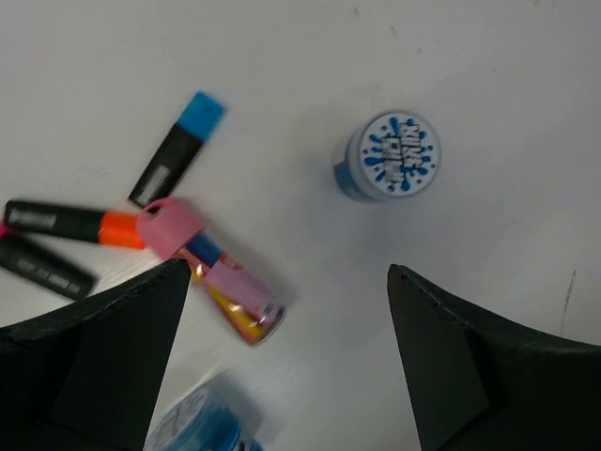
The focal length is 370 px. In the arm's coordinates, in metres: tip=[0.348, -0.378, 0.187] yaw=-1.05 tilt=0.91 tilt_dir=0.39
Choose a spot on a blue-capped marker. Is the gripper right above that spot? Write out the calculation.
Blue-capped marker: at (189, 135)
Going straight down, the gripper lands at: (262, 251)
Gap right in the picture ≈ -0.059 m
Gap up in the picture ≈ 0.093 m
Picture right, in the arm's axes = (cos(yaw), sin(yaw)) = (cos(-1.05), sin(-1.05)) = (0.498, -0.867)
Picture up, in the arm's axes = (-sin(yaw), cos(yaw)) = (0.867, 0.498)
Move = gap right × picture right + gap up × picture up = -0.059 × (0.498, -0.867) + 0.093 × (0.867, 0.498) = (0.051, 0.097) m
Goal = tip + move = (0.348, -0.378) + (0.051, 0.097) = (0.399, -0.281) m
Length of the move = √(0.051² + 0.097²) = 0.110 m
Lined up (within 0.02 m)? 0.110 ≥ 0.02, so no
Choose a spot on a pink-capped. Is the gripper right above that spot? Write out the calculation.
Pink-capped: at (165, 229)
Going straight down, the gripper lands at: (262, 251)
Gap right in the picture ≈ -0.073 m
Gap up in the picture ≈ 0.018 m
Picture right, in the arm's axes = (cos(yaw), sin(yaw)) = (cos(-1.05), sin(-1.05)) = (0.498, -0.867)
Picture up, in the arm's axes = (-sin(yaw), cos(yaw)) = (0.867, 0.498)
Move = gap right × picture right + gap up × picture up = -0.073 × (0.498, -0.867) + 0.018 × (0.867, 0.498) = (-0.021, 0.072) m
Goal = tip + move = (0.348, -0.378) + (-0.021, 0.072) = (0.327, -0.306) m
Length of the move = √((-0.021)² + 0.072²) = 0.075 m
Lined up (within 0.02 m)? 0.075 ≥ 0.02, so no
